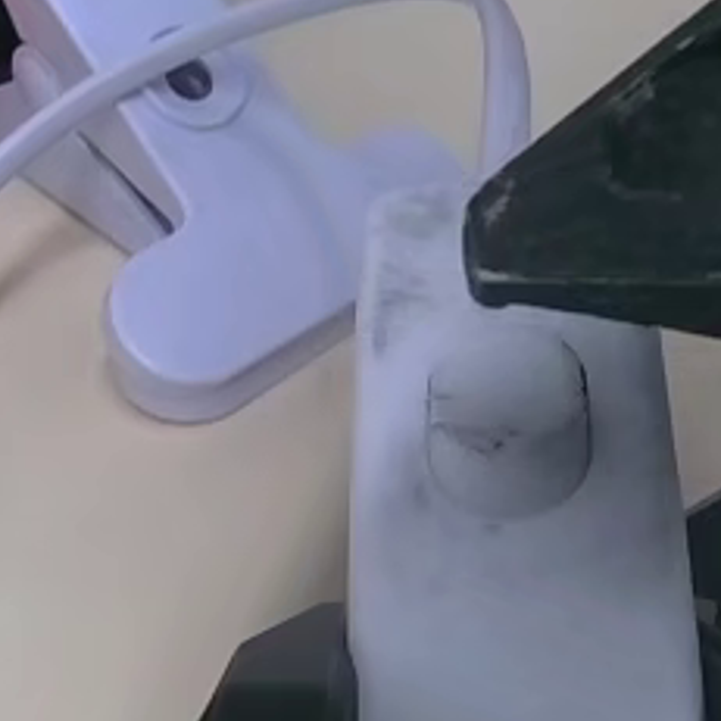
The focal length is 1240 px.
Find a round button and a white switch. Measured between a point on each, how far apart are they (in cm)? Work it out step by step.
Round button: at (510, 422), depth ≈ 8.6 cm
White switch: at (522, 603), depth ≈ 8.2 cm
Offset in the image plane ≈ 1.2 cm
Depth offset = 8.6 - 8.2 = 0.4 cm
Straight-line distance = √(offset in the image plane² + depth offset²) = √(1.2² + 0.4²) = 1.3 cm
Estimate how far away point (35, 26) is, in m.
0.194
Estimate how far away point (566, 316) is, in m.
0.092
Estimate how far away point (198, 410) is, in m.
0.193
